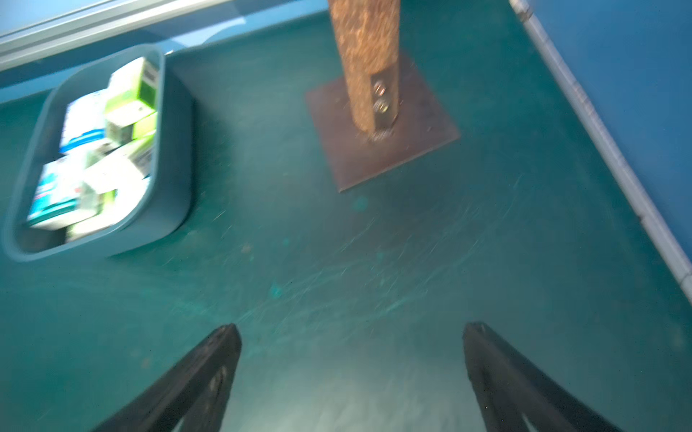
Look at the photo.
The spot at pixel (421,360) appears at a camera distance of 20.4 centimetres.
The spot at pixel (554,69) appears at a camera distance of 27.6 centimetres.
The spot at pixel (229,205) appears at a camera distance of 29.0 centimetres.
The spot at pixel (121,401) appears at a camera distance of 23.1 centimetres.
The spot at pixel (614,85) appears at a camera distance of 22.8 centimetres.
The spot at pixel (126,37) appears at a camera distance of 39.7 centimetres.
